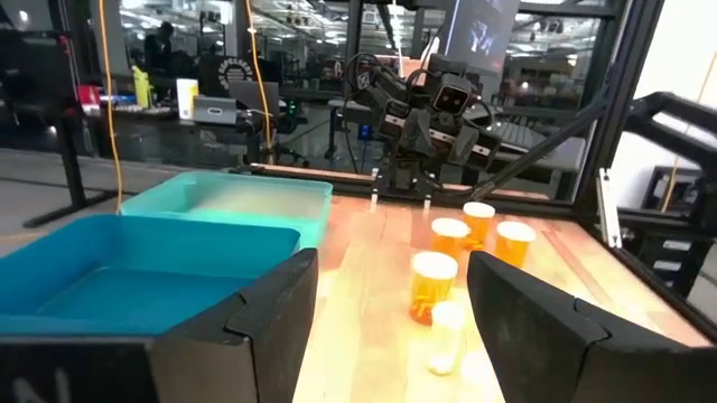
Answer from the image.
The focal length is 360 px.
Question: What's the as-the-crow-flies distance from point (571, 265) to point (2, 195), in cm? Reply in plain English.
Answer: Straight-line distance, point (571, 265) to point (2, 195): 285.8 centimeters.

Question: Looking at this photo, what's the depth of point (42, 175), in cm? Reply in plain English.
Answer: Point (42, 175) has a depth from the camera of 246.4 centimeters.

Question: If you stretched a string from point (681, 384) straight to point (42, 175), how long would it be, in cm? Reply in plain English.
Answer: A string stretched from point (681, 384) to point (42, 175) would measure 330.3 centimeters.

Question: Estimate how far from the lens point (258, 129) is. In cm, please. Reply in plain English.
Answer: Point (258, 129) is at a depth of 200.3 centimeters.

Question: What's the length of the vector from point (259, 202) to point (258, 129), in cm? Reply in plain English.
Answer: The real-world distance between point (259, 202) and point (258, 129) is approximately 151.8 centimeters.

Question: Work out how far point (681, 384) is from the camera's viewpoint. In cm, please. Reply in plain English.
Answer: Point (681, 384) sits 4.2 centimeters from the camera.

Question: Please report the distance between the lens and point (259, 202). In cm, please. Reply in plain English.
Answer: The camera is separated from point (259, 202) by 59.9 centimeters.

